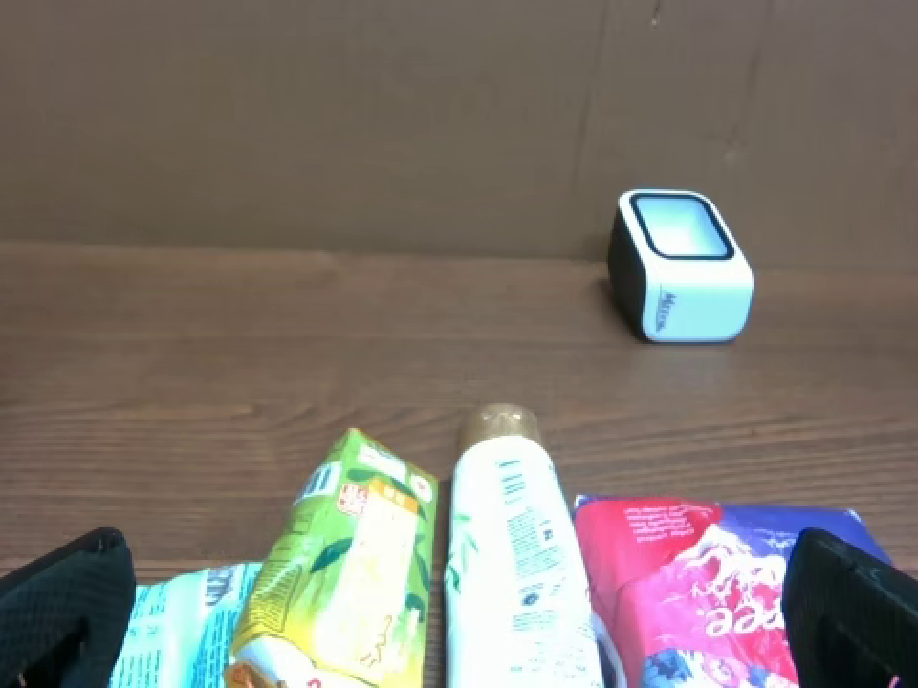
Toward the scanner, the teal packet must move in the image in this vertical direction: up.
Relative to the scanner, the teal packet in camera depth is closer.
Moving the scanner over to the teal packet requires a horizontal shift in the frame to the left.
